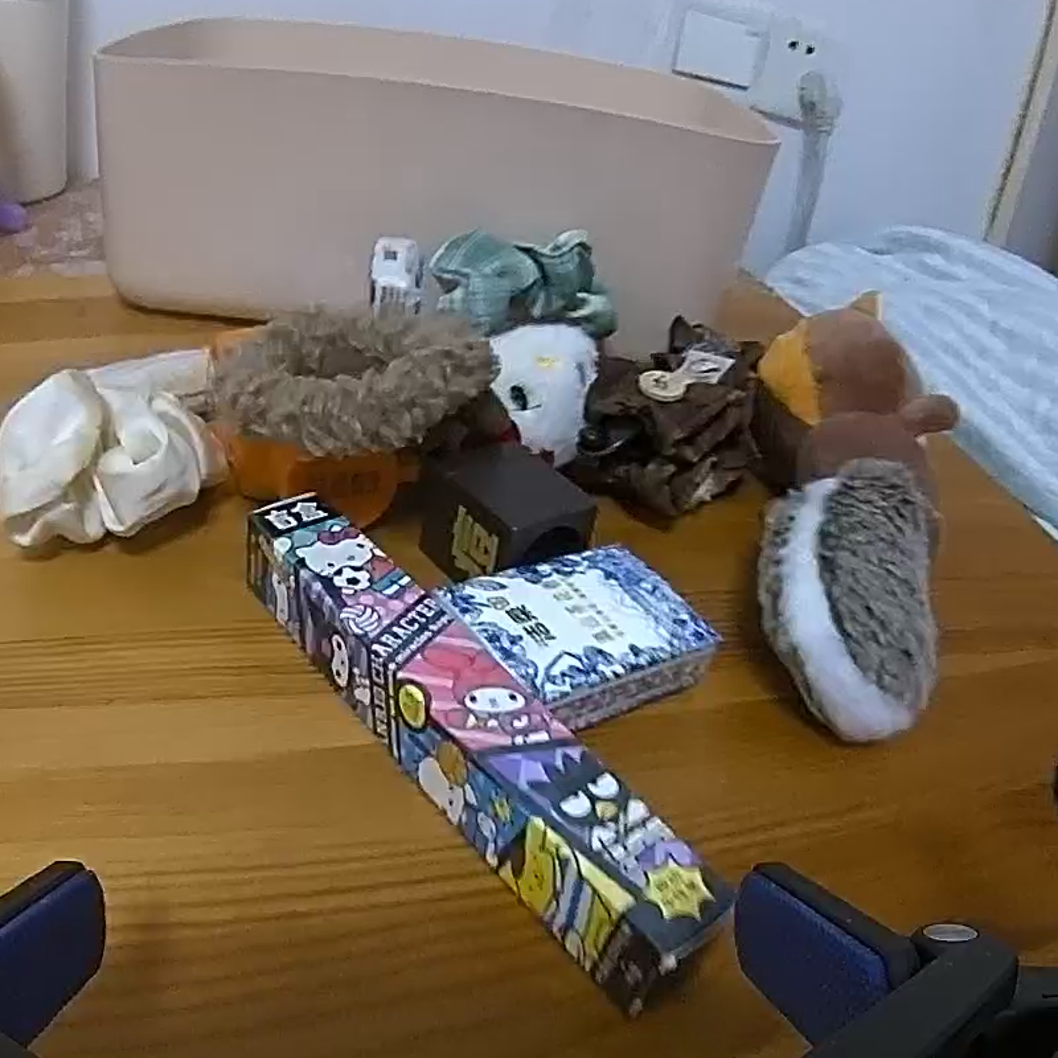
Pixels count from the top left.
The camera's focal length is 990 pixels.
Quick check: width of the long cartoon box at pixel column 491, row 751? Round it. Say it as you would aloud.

four centimetres

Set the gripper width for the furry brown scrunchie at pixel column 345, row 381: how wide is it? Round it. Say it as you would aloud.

eight centimetres

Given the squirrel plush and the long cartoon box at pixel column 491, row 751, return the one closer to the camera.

the long cartoon box

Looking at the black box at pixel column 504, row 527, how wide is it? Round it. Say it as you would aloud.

five centimetres

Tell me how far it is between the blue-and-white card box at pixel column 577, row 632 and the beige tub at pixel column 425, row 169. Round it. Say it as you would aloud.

twenty centimetres

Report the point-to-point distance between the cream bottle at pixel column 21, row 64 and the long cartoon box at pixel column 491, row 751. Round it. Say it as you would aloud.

fifty-one centimetres

